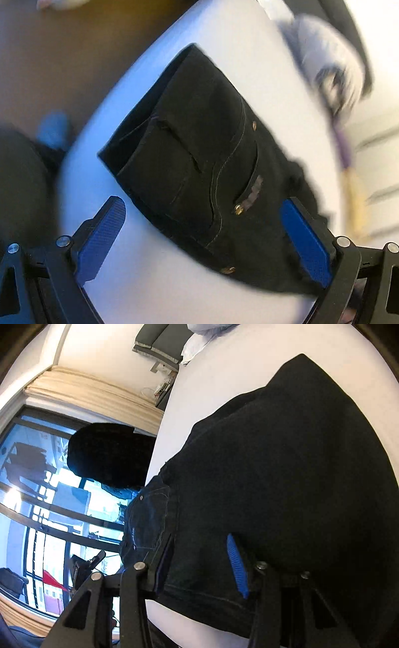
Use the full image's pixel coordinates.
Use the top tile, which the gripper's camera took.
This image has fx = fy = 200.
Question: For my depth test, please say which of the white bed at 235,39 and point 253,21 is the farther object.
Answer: I think point 253,21.

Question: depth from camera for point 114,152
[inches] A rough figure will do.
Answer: About 6 inches.

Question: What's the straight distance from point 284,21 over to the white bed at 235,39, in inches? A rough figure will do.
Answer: About 44 inches apart.

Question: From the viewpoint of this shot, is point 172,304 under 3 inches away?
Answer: no

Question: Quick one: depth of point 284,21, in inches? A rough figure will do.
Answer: 44 inches, roughly.

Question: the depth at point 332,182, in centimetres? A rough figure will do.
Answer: 83 centimetres or so.

